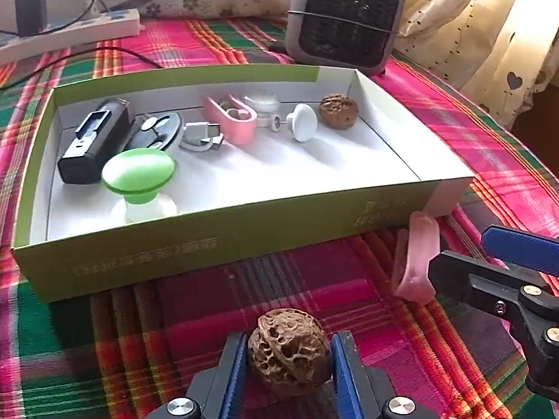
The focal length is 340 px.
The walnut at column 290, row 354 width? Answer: Approximately 26 millimetres.
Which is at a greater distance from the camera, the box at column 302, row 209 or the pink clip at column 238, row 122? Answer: The pink clip.
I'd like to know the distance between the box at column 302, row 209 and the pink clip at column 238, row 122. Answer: Approximately 91 millimetres.
